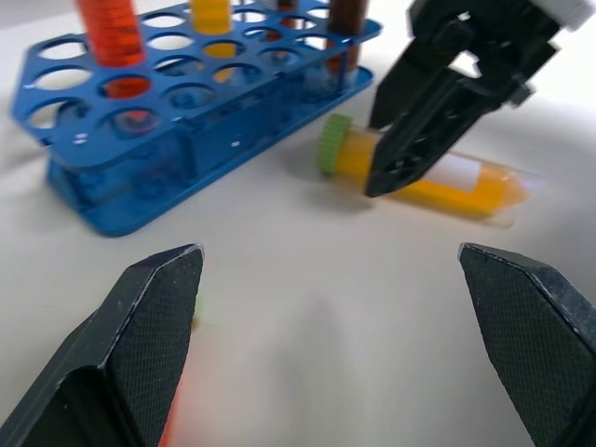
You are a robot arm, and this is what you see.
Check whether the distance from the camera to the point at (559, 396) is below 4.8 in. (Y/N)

Y

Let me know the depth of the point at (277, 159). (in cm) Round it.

23

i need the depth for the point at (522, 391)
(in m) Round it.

0.07

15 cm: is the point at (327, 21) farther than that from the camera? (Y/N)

Y

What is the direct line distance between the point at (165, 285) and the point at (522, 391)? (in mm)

76

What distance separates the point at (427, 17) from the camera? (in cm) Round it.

16

